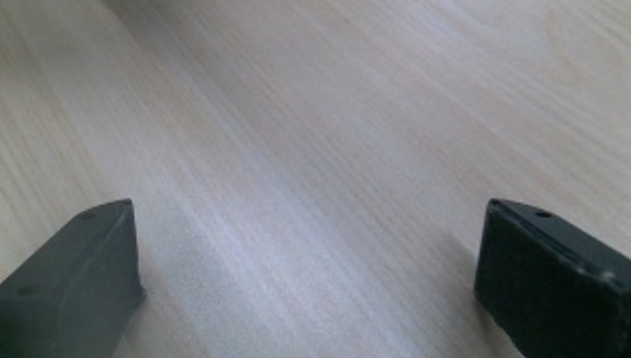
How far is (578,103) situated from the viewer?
0.448 ft

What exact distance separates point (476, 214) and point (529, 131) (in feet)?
0.10

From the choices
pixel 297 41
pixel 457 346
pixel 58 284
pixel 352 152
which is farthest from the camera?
pixel 297 41

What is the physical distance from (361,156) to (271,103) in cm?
2.9

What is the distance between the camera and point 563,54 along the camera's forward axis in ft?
0.48

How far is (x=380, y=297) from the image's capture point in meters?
0.10

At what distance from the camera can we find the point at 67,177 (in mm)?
111

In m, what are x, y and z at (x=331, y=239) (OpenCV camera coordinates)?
(0.003, 0.014, 0.108)

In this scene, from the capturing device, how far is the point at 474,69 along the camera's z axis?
141 mm

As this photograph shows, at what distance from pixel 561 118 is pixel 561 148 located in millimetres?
10

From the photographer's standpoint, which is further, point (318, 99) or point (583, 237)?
point (318, 99)

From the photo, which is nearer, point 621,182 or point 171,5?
point 621,182

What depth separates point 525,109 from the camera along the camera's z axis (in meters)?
0.13

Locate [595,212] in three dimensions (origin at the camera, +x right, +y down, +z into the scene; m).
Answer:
(0.067, 0.008, 0.118)

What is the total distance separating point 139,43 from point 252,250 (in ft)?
0.25

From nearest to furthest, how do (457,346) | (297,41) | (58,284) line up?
(58,284)
(457,346)
(297,41)

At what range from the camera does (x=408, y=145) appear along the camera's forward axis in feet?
0.41

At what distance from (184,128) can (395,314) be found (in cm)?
7.1

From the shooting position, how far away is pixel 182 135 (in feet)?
0.40

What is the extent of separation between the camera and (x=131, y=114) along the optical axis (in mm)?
124

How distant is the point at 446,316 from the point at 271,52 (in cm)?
8.8

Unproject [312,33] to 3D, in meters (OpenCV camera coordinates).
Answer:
(-0.001, -0.045, 0.146)

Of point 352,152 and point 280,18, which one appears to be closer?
point 352,152
